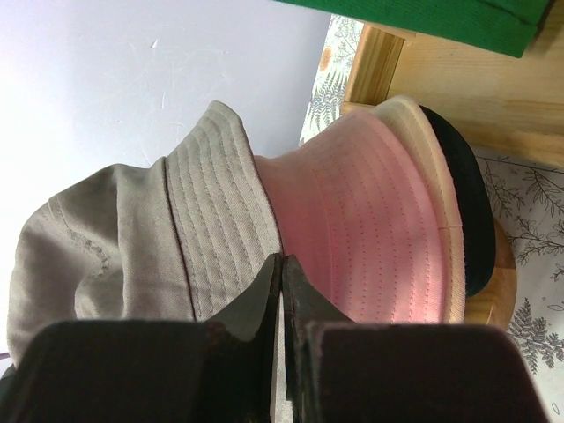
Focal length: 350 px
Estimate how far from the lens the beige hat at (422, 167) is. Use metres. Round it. Somewhere near 0.18 metres.
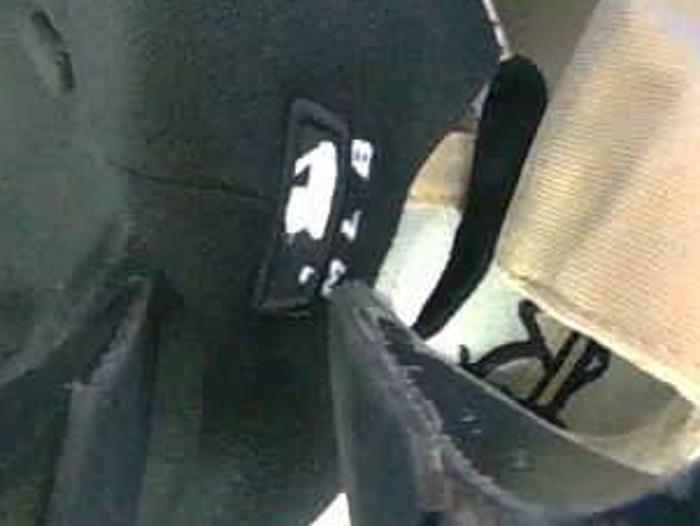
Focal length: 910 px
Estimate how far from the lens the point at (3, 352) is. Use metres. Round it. Somewhere near 0.18 metres.
